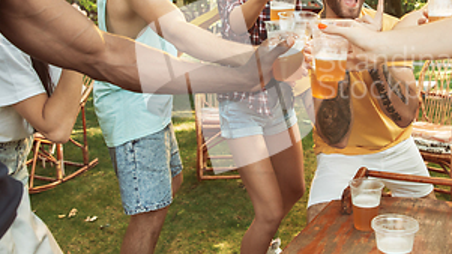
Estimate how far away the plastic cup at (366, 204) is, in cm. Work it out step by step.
Endpoints: (368, 178), (357, 229)
Actual size ≈ 25.0 cm
Size in the image = √((368 - 357)² + (229 - 178)²) = 52 px
Focal length ≈ 480 px
Distance = focal length · actual size / size in the image = 480 · 25.0 / 52 = 230.8 cm
